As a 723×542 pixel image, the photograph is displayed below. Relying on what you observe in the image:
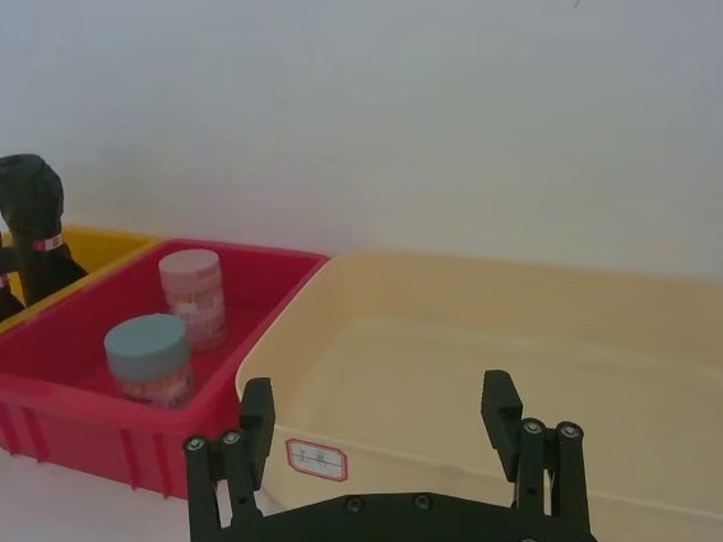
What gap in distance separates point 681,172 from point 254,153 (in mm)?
354

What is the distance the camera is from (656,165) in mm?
382

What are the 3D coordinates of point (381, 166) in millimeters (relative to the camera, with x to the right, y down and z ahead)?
(18, -91, 440)

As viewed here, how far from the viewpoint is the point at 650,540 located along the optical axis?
0.187m

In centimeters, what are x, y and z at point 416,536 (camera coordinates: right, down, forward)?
(1.2, 5.6, 10.4)

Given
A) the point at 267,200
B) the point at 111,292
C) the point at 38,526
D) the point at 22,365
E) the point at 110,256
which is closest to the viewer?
the point at 38,526

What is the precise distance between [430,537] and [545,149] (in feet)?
1.174

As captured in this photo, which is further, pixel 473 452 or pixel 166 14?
pixel 166 14

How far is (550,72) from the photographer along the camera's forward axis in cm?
37.5

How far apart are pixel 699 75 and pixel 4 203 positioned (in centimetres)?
54.0

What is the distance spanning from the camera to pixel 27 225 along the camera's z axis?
422 mm

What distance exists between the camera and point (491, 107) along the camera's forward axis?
39.7 centimetres

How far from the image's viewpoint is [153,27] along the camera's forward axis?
43.9 cm

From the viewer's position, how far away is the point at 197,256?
0.430m

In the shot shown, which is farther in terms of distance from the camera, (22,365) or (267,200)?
(267,200)

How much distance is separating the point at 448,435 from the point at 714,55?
0.320 m

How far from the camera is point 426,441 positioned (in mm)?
348

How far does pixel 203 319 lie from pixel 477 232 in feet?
0.814

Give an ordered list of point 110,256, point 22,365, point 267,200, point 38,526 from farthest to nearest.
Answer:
1. point 110,256
2. point 267,200
3. point 22,365
4. point 38,526

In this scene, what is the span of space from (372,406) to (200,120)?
30.1 centimetres

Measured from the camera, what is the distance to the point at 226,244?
1.630 ft

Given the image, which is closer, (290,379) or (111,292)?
(290,379)

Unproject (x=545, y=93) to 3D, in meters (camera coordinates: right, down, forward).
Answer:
(0.139, -0.135, 0.382)
